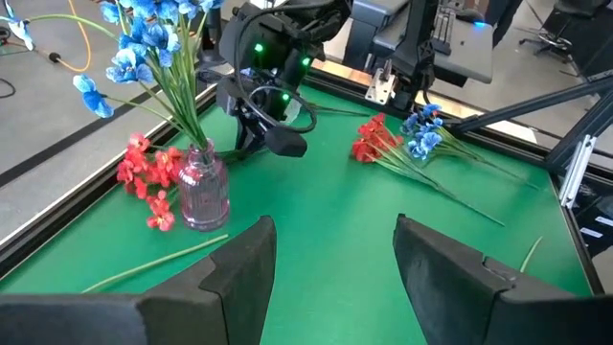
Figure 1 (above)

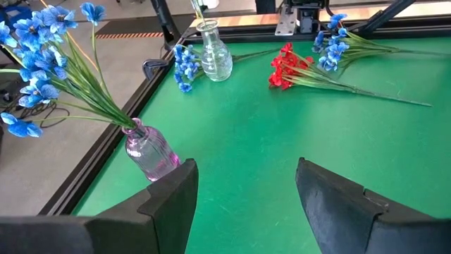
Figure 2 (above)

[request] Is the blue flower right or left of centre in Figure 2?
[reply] left
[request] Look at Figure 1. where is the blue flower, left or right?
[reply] left
